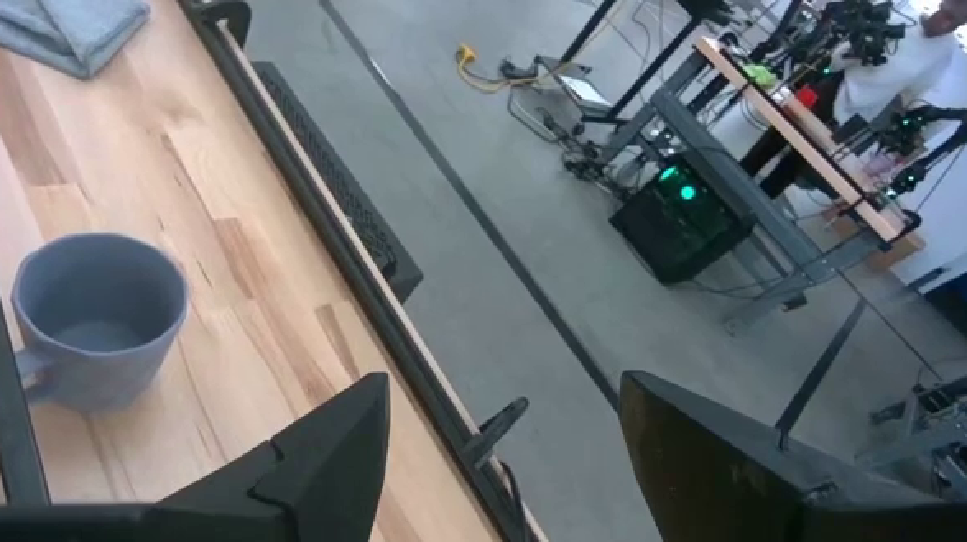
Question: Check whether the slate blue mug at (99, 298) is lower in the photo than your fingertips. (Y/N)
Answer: N

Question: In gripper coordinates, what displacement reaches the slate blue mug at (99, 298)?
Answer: left: 250mm, then down: 69mm, then forward: 238mm

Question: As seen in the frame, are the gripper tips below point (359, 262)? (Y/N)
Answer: Y

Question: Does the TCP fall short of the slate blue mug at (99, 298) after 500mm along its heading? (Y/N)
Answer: N

